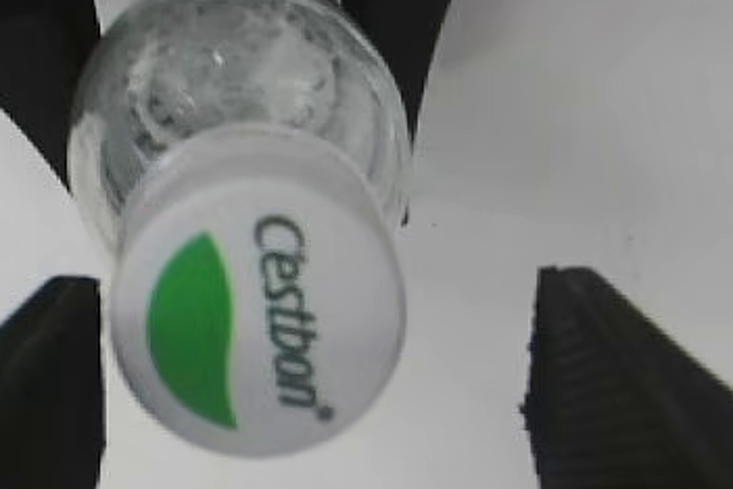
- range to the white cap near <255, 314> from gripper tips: 1.8 centimetres.
